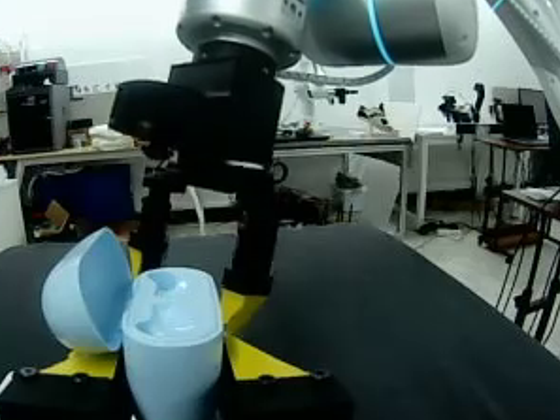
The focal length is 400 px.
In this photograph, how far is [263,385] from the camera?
0.089m

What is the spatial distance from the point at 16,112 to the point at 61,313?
2.786 m

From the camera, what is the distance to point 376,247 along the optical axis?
0.625m

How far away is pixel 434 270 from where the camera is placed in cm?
53.5

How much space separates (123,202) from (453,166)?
2.933 m

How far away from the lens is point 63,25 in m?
2.559

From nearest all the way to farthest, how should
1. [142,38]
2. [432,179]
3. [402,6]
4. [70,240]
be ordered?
[402,6] → [70,240] → [142,38] → [432,179]

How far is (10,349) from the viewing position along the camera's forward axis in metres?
0.319

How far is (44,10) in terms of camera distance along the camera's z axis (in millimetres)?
2494

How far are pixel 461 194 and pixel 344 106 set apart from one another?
5.479ft

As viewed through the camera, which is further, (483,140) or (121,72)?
(121,72)

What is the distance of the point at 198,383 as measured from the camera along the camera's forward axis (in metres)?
0.092

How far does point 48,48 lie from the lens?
257.0cm

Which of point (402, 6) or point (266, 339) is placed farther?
point (266, 339)

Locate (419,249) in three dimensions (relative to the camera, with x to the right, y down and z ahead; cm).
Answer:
(98.7, 27.7, 266.4)

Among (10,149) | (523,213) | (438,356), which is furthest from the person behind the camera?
(523,213)

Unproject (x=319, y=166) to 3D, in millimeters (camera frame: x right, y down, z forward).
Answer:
(323, -341, 3184)

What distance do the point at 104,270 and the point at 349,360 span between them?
302 millimetres

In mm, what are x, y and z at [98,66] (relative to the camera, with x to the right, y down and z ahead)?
(-1345, -1106, 2670)

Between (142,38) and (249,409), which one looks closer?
(249,409)

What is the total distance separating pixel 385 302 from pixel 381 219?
8.410ft

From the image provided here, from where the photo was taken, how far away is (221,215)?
3290mm
